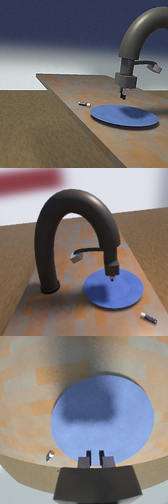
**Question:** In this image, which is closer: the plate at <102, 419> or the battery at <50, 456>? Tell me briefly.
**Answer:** The plate is closer to the camera.

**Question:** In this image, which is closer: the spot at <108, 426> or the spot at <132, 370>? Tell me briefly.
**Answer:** The spot at <132, 370> is closer to the camera.

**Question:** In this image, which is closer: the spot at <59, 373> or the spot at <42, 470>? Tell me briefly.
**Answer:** The spot at <59, 373> is closer to the camera.

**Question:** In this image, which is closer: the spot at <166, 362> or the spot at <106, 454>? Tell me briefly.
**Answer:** The spot at <166, 362> is closer to the camera.

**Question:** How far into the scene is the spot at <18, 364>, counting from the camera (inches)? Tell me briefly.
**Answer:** That's 5.7 inches.

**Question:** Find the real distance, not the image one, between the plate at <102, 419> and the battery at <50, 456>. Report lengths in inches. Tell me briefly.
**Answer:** About 7.6 inches apart.

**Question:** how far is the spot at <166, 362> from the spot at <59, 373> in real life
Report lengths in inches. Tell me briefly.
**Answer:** The distance is about 9.8 inches.

